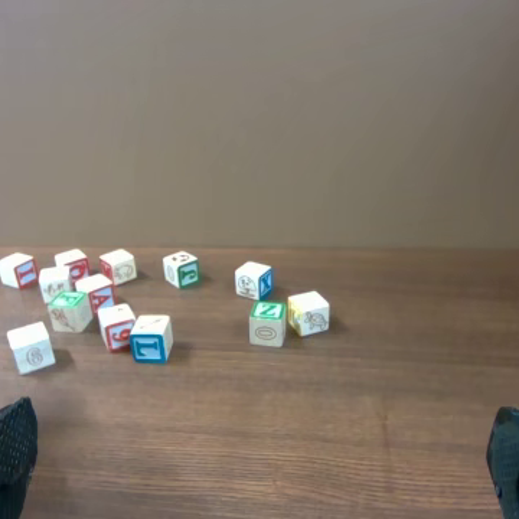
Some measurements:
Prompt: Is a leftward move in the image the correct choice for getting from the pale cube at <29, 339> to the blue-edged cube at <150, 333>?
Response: No

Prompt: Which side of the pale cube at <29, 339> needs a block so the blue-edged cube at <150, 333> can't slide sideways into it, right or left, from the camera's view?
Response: Right

